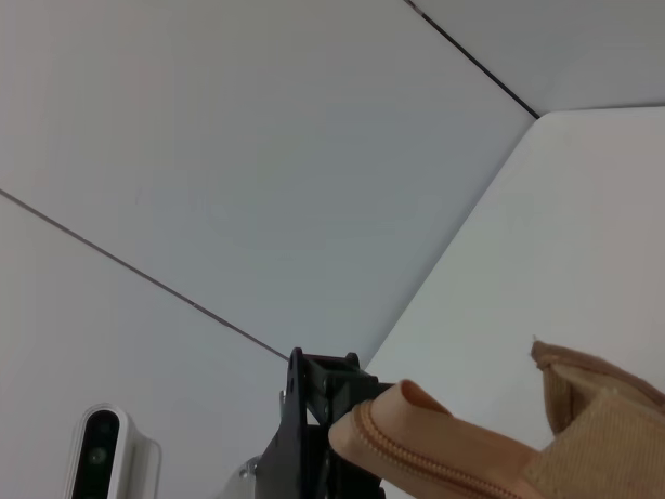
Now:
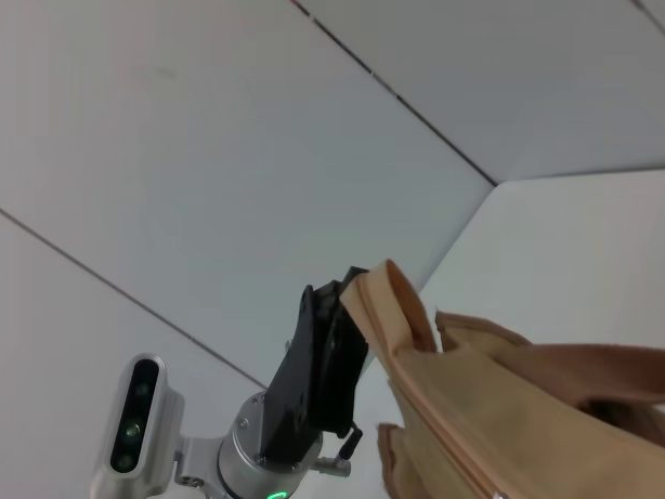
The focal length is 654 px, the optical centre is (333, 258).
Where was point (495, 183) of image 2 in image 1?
[537, 115]
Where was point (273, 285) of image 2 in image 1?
[284, 242]
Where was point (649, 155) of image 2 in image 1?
out of view
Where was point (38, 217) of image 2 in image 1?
[8, 174]
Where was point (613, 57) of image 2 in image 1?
out of view
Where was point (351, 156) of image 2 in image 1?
[369, 88]
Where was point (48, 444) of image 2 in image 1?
[42, 426]
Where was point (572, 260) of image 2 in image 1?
[644, 214]
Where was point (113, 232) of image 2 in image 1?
[96, 188]
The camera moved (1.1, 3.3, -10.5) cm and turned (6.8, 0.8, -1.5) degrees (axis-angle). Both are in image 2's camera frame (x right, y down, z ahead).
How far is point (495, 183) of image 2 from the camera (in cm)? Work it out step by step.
Same point in image 1: (537, 115)
Lens distortion: small
With the camera's turn undone = (537, 115) rotated by (-6.8, -0.8, 1.5) degrees = (526, 200)
Disparity in x = 526 - 495 = 31 px
Pixels from centre = 526 - 333 = 193 px
Depth = (focal length * move right - pixels from centre * move ahead) / disparity = (654 * 1.1 - 193 * (-10.5)) / 31 = (719.4 - (-2026.5)) / 31 = 2745.9 / 31 = 88.6 cm
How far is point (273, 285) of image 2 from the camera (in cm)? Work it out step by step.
Same point in image 1: (284, 242)
Lens distortion: small
With the camera's turn undone = (284, 242) rotated by (-6.8, -0.8, 1.5) degrees = (274, 318)
Disparity in y = 318 - 285 = 33 px
Pixels from centre = 318 - 258 = 60 px
Depth = (focal length * move down - pixels from centre * move ahead) / disparity = (654 * 3.3 - 60 * (-10.5)) / 33 = (2158.2 - (-630)) / 33 = 2788.2 / 33 = 84.5 cm
